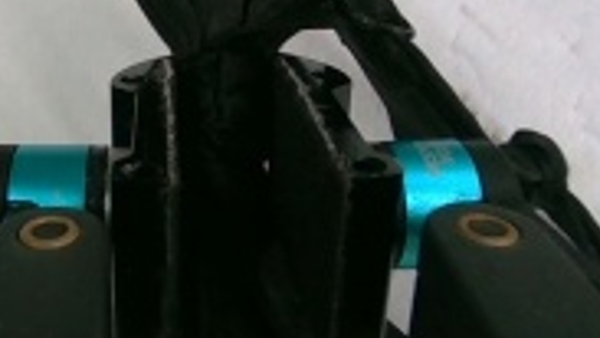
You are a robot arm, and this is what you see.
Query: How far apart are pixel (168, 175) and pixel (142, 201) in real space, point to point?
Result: 4 millimeters
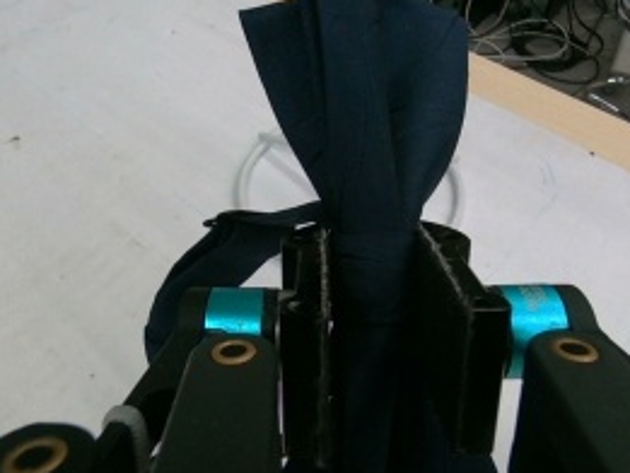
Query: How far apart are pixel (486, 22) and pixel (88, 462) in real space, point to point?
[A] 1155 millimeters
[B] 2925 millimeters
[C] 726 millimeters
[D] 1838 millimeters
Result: [D] 1838 millimeters
